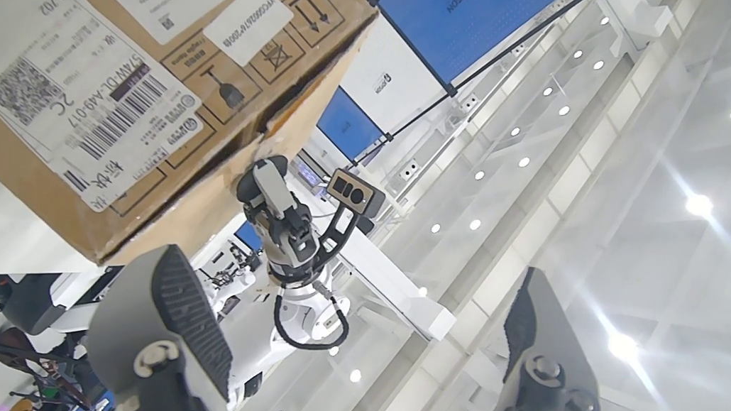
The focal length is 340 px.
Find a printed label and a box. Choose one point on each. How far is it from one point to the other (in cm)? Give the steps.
Printed label: at (89, 102), depth ≈ 16.3 cm
Box: at (167, 35), depth ≈ 17.5 cm
Gap in the image plane ≈ 5.3 cm
Depth gap = 17.5 − 16.3 = 1.2 cm
Distance = √(gap in the image plane² + depth gap²) = √(5.3² + 1.2²) = 5.4 cm
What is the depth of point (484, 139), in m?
6.89
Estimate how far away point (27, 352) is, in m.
2.32
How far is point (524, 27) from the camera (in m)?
2.11
